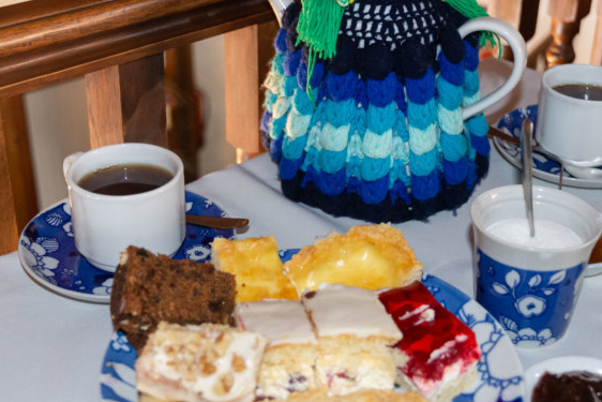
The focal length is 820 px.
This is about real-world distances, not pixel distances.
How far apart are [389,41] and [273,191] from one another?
28cm

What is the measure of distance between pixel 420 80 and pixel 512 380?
1.13 ft

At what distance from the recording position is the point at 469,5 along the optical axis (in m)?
0.96

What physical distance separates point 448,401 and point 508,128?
1.84 feet

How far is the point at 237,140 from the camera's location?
4.53ft

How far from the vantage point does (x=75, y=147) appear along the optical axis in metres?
4.97

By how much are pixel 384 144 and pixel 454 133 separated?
90 mm

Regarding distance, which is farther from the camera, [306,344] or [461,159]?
[461,159]

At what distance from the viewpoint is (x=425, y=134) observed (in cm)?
91

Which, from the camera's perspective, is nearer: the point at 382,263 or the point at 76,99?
the point at 382,263

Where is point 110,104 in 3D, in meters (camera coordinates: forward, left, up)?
(1.15, 0.27, 0.14)

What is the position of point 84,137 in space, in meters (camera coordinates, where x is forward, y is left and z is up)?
(5.00, 1.32, 0.38)

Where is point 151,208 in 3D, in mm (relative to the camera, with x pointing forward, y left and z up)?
(844, 153, -8)

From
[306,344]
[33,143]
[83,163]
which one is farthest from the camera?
[33,143]

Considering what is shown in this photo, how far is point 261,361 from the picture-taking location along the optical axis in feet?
2.25

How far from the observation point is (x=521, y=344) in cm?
80

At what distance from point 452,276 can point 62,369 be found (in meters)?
0.42

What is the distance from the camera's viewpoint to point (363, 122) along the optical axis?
915mm

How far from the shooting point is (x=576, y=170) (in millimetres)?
1058

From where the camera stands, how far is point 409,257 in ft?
2.64

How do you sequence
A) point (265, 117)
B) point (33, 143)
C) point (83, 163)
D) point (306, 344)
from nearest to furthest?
point (306, 344) → point (83, 163) → point (265, 117) → point (33, 143)

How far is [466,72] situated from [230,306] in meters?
0.42
